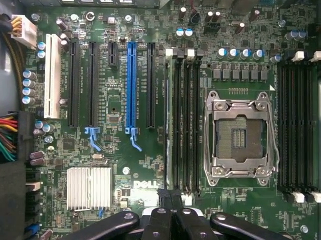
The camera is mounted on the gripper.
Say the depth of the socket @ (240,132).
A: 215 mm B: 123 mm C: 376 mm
A
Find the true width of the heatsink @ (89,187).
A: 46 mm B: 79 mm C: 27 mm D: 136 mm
A
